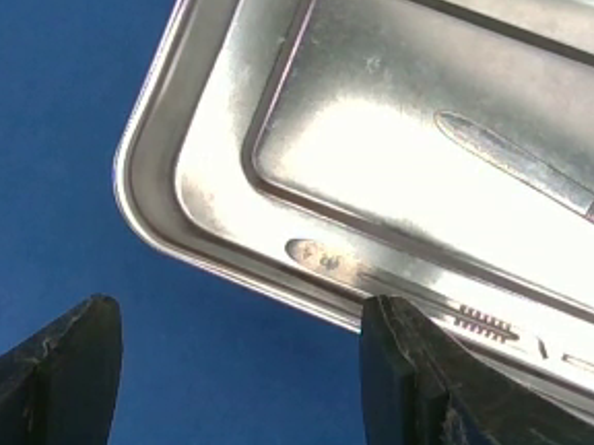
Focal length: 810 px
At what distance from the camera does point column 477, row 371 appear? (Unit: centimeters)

10.3 centimeters

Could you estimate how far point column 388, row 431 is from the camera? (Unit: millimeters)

116 millimeters

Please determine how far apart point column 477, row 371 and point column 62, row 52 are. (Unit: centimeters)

27.5 centimeters

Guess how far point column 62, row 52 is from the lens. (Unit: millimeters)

334 millimeters

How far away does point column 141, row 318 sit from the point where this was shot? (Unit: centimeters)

32.7 centimeters

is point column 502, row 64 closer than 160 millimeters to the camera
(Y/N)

N

